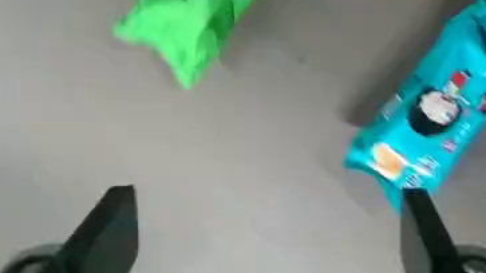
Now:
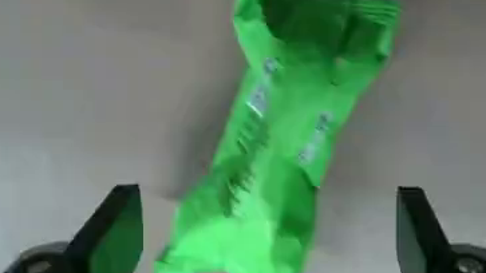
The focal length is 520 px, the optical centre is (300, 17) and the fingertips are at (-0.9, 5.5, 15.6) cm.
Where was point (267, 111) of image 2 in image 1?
out of view
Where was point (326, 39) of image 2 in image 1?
out of view
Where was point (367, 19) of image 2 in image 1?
out of view
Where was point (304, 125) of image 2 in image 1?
out of view
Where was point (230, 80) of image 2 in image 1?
out of view
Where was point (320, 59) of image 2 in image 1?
out of view
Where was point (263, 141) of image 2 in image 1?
out of view
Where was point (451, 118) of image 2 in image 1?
[335, 7]
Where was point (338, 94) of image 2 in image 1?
out of view
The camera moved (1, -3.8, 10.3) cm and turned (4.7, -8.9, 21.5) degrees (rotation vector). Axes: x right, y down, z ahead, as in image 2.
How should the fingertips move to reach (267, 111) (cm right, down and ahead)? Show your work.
In image 1: out of view, so can't triangulate
Estimated depth ≈ 17.3 cm
Right of the camera = (x − centre x) × depth / focal length = (267 − 300) × 17.3 / 520 = -1.1 cm
Down from the camera = (y − centre y) × depth / focal length = (111 − 17) × 17.3 / 520 = 3.1 cm
Offset = (right, down, depth) − fingertips = (-1.1, 3.1, 17.3) − (-0.9, 5.5, 15.6) = (-0.2, -2.4, 1.7) cm
Between the fingers? no
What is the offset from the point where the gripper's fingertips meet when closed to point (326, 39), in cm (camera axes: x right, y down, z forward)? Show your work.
In image 1: out of view, so can't triangulate
Estimated depth ≈ 17.8 cm
Right of the camera = (x − centre x) × depth / focal length = (326 − 300) × 17.8 / 520 = 0.9 cm
Down from the camera = (y − centre y) × depth / focal length = (39 − 17) × 17.8 / 520 = 0.8 cm
Offset = (right, down, depth) − fingertips = (0.9, 0.8, 17.8) − (-0.9, 5.5, 15.6) = (1.8, -4.7, 2.2) cm
Between the fingers? no
